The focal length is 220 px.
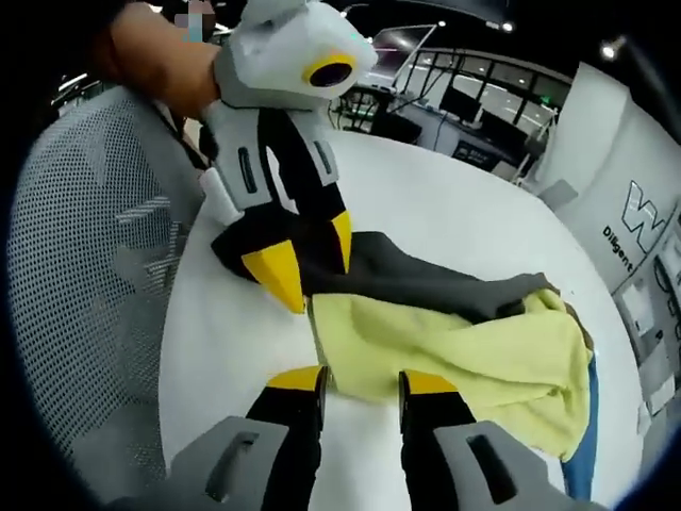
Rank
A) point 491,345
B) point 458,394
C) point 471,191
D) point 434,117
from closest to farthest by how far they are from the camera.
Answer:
point 458,394 → point 491,345 → point 471,191 → point 434,117

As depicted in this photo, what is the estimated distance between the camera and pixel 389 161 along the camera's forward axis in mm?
381

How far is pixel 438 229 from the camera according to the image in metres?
0.27

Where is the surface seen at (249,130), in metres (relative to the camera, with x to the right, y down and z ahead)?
(-0.054, -0.071, 0.093)

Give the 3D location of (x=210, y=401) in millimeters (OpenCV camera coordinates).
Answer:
(-83, 79, 93)

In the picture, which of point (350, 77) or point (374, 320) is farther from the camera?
point (374, 320)

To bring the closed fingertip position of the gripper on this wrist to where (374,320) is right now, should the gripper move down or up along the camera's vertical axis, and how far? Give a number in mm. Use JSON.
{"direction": "up", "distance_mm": 20}

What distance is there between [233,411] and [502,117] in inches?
165.14

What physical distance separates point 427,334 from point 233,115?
0.549ft

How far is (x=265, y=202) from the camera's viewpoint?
10.6 cm

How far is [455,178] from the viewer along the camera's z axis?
16.88 inches

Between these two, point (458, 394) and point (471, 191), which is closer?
point (458, 394)

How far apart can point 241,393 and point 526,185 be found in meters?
2.67

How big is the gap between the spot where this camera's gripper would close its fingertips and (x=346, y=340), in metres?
0.02

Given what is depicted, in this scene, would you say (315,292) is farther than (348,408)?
Yes

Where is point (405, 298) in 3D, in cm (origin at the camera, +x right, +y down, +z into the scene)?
(3.7, 2.3, 15.4)

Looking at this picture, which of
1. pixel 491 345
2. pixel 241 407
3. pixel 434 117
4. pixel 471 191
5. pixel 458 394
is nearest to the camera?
pixel 458 394

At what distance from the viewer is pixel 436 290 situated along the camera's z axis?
0.15 meters

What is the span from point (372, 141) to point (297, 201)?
382mm

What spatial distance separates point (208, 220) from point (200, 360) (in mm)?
136

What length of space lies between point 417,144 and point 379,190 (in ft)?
7.52

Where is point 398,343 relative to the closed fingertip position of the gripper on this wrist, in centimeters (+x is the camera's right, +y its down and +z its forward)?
(1.7, -0.7, 0.7)

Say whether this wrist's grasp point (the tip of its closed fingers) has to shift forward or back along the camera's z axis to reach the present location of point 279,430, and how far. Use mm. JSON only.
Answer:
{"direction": "back", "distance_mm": 74}

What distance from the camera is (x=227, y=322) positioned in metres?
0.13

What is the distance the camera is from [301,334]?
0.460 feet

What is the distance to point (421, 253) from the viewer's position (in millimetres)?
224

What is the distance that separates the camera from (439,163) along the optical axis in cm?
47.1
